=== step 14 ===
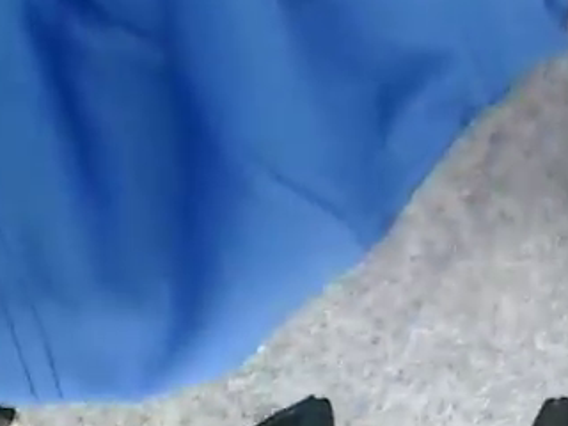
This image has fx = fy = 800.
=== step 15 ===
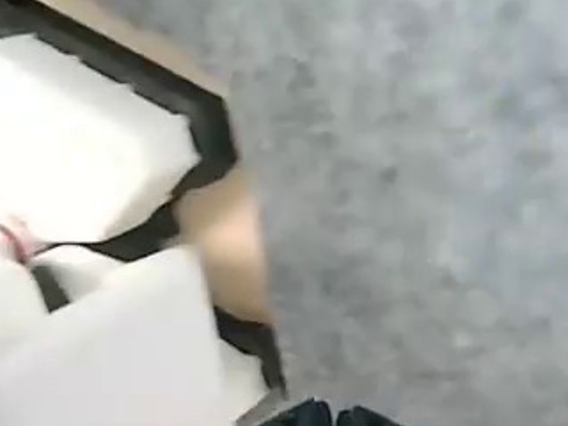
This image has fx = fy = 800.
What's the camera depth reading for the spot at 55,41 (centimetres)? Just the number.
17.7
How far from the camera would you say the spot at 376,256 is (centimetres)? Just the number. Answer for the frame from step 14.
21.5
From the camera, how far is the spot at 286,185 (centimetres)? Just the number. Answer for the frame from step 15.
16.0
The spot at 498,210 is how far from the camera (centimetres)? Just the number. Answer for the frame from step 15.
13.3
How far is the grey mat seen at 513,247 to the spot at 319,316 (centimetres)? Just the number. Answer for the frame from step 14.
5.8
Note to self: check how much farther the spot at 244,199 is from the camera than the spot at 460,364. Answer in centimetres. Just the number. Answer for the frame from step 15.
2.3
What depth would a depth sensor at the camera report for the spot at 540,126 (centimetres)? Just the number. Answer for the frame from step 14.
20.7
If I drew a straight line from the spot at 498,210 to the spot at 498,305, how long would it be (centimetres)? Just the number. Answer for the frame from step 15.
1.8
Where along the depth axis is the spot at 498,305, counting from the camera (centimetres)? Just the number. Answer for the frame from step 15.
14.0
